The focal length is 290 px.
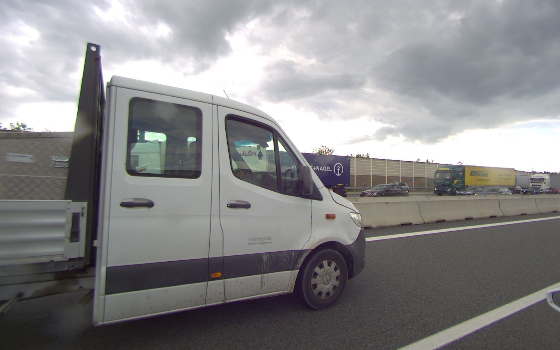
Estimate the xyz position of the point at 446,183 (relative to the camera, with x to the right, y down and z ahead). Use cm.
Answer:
(2093, 83, 3646)

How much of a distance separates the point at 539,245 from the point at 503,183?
4532cm

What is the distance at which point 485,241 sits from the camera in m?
7.20

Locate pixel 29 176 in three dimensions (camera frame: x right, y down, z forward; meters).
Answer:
(-1.76, 0.00, 2.00)

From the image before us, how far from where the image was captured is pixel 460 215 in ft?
38.5

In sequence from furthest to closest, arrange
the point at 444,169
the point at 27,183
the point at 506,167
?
the point at 506,167, the point at 444,169, the point at 27,183

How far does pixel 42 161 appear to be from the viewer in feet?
6.57

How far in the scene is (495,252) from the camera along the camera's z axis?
607 centimetres

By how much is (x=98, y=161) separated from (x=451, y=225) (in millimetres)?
10399

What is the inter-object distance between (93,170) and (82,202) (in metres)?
0.24

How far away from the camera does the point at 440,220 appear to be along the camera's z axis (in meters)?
10.7

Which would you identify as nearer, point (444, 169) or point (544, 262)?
point (544, 262)

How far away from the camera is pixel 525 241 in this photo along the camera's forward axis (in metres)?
7.27

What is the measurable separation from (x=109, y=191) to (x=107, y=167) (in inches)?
7.6

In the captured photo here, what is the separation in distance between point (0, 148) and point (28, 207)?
1.36ft

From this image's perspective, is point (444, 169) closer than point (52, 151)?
No

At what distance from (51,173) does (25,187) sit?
187 mm

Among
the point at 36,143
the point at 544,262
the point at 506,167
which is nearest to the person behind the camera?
the point at 36,143

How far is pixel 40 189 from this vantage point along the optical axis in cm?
197

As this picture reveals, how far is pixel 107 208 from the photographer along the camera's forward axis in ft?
7.43

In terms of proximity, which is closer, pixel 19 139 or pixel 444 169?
pixel 19 139

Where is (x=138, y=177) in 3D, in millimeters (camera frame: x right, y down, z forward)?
(-1213, 4, 2419)

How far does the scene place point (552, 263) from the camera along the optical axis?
5.35 meters
